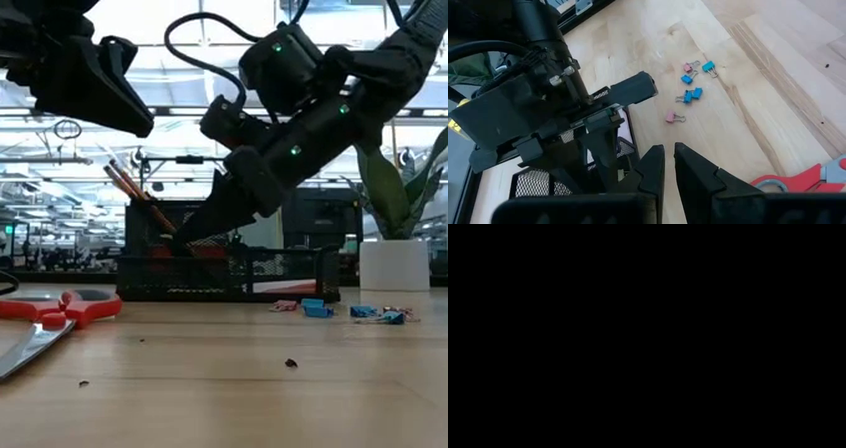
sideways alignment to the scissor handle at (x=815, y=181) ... Right 0.14 m
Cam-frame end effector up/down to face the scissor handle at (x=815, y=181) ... Down
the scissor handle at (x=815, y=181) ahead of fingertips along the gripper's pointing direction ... 0.05 m
